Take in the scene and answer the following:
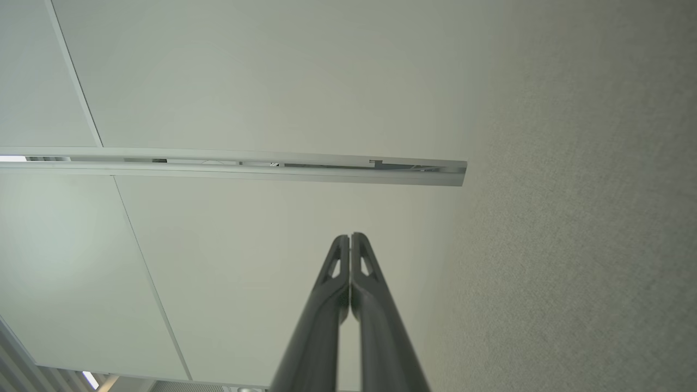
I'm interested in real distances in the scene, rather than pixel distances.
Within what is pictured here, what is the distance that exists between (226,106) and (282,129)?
15.0 centimetres

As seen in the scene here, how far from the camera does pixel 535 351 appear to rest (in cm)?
20.5

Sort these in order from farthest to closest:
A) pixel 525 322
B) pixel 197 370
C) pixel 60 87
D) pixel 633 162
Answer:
pixel 197 370
pixel 60 87
pixel 525 322
pixel 633 162

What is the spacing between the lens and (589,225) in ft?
0.541

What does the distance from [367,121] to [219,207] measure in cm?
49.2

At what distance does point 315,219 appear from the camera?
2.598 feet

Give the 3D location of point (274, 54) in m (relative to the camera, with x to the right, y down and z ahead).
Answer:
(-0.171, -0.377, 0.614)

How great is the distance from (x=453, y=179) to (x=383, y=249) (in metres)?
0.284

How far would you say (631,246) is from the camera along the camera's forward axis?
0.451 feet

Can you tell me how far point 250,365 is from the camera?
3.467 ft

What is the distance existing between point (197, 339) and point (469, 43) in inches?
50.36

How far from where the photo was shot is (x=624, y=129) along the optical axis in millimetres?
145

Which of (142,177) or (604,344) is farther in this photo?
(142,177)

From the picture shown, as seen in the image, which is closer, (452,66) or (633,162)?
(633,162)

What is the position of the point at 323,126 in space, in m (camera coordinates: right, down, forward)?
(-0.063, -0.233, 0.680)

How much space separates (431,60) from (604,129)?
0.542m

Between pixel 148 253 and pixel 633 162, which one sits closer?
pixel 633 162

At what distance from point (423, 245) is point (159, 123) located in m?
0.806

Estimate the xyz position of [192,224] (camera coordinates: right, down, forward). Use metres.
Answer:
(-0.474, 0.020, 0.811)

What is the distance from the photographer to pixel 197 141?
0.711 metres

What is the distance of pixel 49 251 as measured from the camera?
87.9 centimetres

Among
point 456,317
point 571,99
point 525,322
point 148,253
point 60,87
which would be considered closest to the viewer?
point 571,99

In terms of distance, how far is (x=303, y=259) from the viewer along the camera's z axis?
84.7 centimetres
